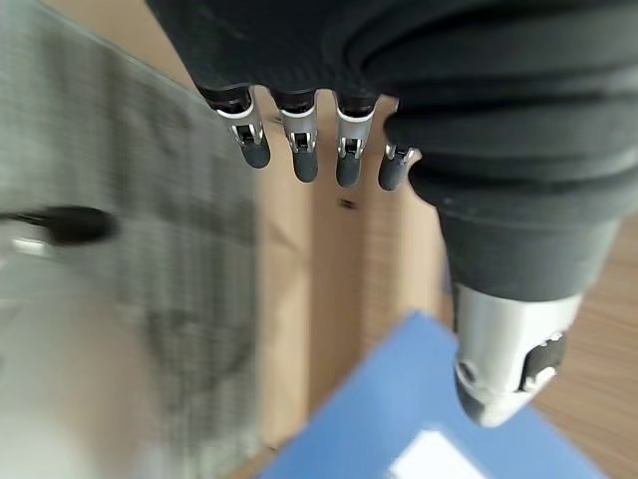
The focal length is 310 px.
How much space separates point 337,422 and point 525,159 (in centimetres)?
27.0

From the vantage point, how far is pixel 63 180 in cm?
53.1

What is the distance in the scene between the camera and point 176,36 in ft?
0.23

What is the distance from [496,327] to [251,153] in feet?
0.51

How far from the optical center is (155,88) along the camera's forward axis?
601 millimetres

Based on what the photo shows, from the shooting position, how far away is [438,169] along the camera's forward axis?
6.5cm

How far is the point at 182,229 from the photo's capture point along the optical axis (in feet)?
2.23

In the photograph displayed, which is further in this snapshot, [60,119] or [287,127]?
[60,119]

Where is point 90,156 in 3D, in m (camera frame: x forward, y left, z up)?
(0.551, 0.411, 0.177)

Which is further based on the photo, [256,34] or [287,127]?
[287,127]

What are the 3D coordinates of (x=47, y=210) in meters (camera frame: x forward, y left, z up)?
(0.524, 0.464, 0.078)

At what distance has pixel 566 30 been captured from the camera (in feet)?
0.13

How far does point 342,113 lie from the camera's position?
0.463ft

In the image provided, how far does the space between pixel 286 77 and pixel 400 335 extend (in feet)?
0.80

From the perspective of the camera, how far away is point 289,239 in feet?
2.60

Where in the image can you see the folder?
(419,418)

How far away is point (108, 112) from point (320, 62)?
66.1 centimetres

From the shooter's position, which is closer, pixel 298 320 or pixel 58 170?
pixel 58 170
